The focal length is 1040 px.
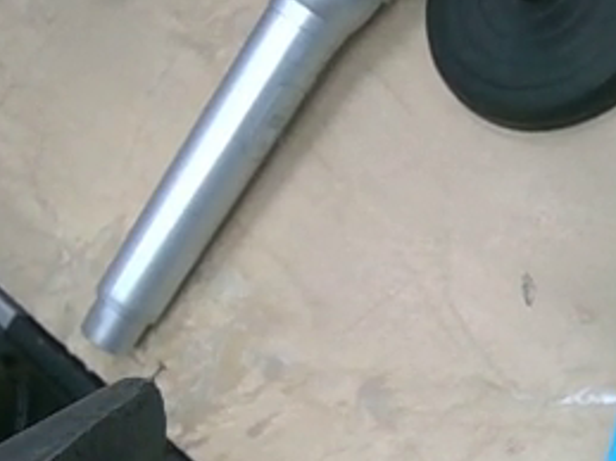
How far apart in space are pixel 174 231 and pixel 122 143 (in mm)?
91

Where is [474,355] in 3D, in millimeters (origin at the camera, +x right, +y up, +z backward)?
(65, -49, -398)

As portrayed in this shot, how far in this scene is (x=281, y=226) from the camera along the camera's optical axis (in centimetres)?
47.0

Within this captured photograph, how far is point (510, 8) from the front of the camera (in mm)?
409

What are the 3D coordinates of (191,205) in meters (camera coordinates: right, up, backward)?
(-0.050, 0.011, -0.469)

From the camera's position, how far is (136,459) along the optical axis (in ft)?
0.446

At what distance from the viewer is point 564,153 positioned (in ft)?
1.302

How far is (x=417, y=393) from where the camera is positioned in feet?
1.338

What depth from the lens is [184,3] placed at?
0.544 meters

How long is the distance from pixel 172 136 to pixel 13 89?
5.16 inches

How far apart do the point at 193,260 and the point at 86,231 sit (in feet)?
0.276

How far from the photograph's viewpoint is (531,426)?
0.376 metres

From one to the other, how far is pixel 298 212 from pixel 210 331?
0.068 metres

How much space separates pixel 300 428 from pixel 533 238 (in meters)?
0.127

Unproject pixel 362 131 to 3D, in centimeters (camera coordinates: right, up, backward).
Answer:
(2.5, 4.3, -45.7)

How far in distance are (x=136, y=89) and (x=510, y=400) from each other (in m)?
0.268

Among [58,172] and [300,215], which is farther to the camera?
[58,172]

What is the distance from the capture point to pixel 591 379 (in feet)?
1.205

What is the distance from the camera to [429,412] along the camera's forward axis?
1.322ft
